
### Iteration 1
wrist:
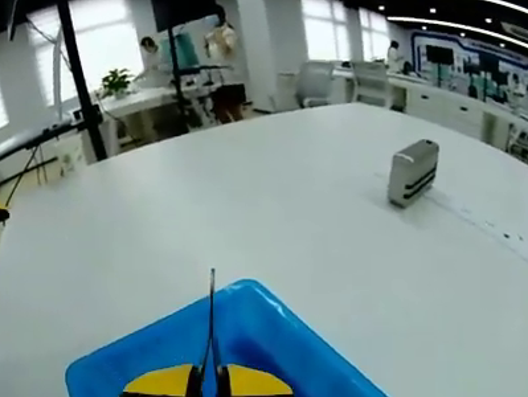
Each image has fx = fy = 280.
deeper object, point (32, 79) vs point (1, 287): point (32, 79)
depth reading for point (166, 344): 13 cm
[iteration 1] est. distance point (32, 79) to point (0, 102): 55 cm

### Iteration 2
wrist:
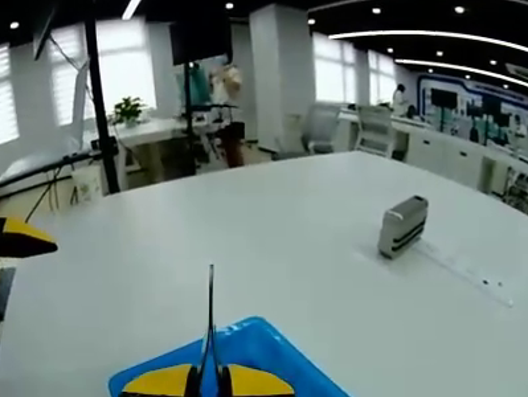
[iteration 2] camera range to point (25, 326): 20 cm
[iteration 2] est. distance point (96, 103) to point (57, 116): 336 cm
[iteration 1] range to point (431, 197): 35 cm
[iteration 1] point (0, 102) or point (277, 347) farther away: point (0, 102)
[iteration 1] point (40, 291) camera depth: 20 cm
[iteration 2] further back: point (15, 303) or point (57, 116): point (57, 116)
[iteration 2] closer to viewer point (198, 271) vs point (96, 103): point (198, 271)
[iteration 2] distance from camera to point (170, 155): 262 cm
